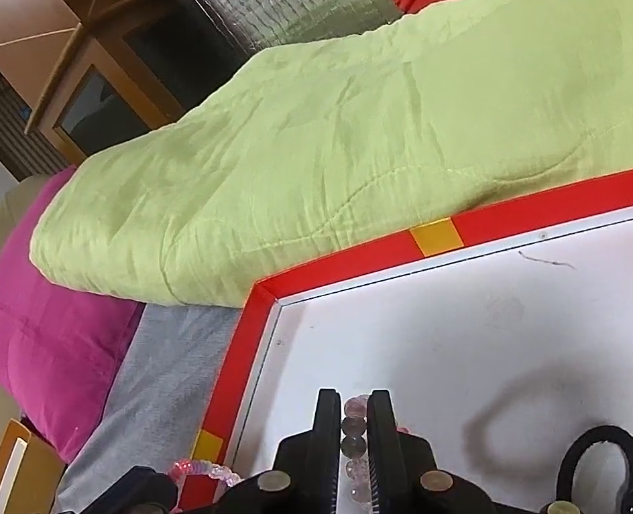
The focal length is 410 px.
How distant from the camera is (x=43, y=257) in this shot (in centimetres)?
39.7

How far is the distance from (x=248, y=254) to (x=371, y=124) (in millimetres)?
118

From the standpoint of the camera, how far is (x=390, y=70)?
10.55 inches

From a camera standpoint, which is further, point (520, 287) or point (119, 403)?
point (119, 403)

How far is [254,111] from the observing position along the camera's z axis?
42.0 cm

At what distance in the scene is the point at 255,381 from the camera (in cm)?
27.1

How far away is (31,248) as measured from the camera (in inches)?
17.09

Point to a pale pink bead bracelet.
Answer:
[356,449]

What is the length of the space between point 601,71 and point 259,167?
0.758ft

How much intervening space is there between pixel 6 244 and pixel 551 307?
2.487 feet

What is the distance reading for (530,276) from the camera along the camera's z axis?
185 mm

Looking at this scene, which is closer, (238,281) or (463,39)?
(463,39)

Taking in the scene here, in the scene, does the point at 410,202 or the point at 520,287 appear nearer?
the point at 520,287

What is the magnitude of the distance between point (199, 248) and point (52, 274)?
0.25 metres

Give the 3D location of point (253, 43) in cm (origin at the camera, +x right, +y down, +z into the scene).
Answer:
(-14.5, -47.1, 81.6)

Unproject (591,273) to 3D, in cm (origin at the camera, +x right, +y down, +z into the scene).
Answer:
(12.8, 0.5, 16.2)

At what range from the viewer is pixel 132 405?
0.35 metres

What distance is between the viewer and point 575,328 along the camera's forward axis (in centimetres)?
15.2
